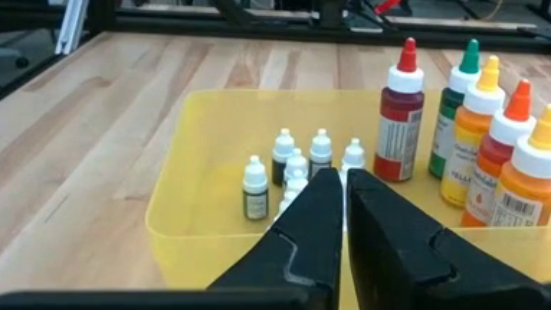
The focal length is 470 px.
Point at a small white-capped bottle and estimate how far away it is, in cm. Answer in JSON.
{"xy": [256, 176], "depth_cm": 33.8}
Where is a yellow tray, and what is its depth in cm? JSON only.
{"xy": [233, 118], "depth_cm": 39.9}
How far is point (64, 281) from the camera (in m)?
0.287
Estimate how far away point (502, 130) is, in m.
0.298
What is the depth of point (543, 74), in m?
0.666
